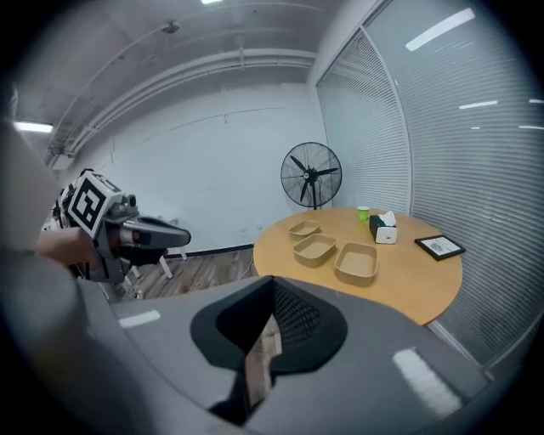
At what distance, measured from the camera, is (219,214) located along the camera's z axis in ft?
6.119

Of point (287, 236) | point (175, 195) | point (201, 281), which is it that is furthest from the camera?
point (175, 195)

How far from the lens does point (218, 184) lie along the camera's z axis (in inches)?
69.05

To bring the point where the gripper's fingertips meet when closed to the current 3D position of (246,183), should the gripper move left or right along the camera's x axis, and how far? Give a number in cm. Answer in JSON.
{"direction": "left", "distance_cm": 39.2}

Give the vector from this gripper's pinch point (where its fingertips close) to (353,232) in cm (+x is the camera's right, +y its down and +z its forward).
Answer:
(39.6, 3.2, 46.4)

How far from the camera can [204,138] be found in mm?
1567

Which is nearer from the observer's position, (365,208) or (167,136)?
(365,208)

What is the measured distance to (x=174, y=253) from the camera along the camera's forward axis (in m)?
1.941

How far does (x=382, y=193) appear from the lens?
0.889 m

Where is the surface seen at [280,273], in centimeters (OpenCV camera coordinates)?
(2.2, 18.8, 38.7)

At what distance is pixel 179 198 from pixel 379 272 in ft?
7.714

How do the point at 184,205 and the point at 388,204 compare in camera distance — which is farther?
the point at 184,205

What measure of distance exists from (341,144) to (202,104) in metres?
2.043

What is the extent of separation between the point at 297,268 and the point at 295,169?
1342mm

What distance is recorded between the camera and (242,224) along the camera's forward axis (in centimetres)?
193.5

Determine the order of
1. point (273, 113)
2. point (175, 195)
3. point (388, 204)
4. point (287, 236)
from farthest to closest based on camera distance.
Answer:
point (175, 195), point (273, 113), point (388, 204), point (287, 236)

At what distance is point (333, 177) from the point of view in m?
1.286

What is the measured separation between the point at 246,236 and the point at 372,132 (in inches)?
79.79

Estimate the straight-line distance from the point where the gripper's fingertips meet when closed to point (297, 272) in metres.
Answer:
0.316

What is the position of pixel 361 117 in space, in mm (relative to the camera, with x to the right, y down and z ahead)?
(801, -891, 867)

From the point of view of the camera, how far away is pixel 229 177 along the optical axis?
5.721 ft

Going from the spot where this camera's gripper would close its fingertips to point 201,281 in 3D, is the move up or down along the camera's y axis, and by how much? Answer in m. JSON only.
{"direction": "down", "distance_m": 0.783}

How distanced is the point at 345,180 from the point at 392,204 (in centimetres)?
65.8

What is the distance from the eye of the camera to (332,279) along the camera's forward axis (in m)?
0.328

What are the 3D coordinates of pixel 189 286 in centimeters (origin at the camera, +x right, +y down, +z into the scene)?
(-102.8, 87.9, 128.8)

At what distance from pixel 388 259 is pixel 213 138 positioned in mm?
2160

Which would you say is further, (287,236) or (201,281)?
(201,281)
